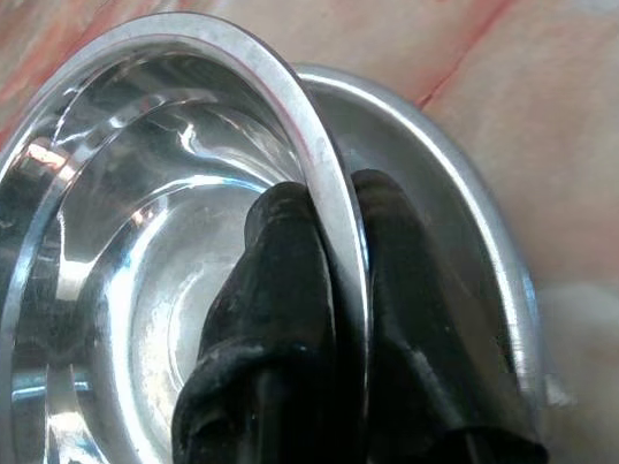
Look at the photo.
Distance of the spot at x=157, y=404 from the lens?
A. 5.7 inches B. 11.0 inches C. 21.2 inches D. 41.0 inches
A
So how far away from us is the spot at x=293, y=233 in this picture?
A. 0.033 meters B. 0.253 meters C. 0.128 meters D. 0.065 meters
D
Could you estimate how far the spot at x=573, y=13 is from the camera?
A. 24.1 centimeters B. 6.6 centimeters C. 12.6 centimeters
C
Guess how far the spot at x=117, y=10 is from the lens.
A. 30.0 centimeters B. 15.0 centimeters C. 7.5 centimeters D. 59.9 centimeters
A
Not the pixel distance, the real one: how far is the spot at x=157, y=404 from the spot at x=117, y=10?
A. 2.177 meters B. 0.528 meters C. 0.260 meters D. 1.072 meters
C
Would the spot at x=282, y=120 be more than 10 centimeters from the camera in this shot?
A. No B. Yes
A
